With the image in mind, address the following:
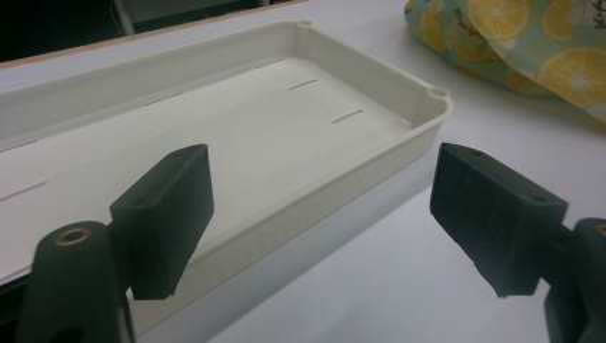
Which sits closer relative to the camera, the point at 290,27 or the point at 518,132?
the point at 518,132

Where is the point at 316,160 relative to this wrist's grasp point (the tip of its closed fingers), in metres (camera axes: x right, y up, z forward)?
(0.005, 0.004, 0.122)

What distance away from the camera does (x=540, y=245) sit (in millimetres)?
68

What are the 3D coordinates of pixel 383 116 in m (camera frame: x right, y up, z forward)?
(0.070, 0.048, 0.267)

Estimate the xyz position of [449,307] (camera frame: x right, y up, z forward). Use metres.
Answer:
(0.076, -0.070, 0.159)

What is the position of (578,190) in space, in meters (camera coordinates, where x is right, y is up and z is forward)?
(0.194, -0.013, 0.217)

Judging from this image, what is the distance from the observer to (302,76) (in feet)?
1.02

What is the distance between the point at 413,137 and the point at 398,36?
0.26m

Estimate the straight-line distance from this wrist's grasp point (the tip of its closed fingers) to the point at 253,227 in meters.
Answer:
0.06

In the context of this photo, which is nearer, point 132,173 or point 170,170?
point 170,170

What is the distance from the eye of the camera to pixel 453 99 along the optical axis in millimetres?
297

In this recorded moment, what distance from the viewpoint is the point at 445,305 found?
6.30 inches

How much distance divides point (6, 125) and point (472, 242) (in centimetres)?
30.0

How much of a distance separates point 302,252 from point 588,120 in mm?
292

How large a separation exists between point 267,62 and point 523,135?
0.25 metres

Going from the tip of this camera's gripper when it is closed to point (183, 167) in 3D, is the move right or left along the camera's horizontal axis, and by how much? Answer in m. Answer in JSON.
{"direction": "left", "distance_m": 0.038}

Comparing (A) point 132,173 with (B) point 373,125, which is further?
(B) point 373,125

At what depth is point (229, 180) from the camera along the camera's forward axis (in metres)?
0.21

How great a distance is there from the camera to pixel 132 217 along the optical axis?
70 millimetres

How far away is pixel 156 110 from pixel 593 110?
1.175 ft

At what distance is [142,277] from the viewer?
75 millimetres

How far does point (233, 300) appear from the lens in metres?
0.16

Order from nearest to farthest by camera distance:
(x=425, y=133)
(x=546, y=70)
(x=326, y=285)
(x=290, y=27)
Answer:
1. (x=326, y=285)
2. (x=425, y=133)
3. (x=546, y=70)
4. (x=290, y=27)

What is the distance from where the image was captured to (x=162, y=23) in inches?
63.21

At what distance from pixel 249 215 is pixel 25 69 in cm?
30.8

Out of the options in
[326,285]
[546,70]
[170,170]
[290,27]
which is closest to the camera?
[170,170]

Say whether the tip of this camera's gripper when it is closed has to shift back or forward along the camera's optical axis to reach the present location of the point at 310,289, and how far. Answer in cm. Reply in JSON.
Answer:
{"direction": "forward", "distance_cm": 5.6}
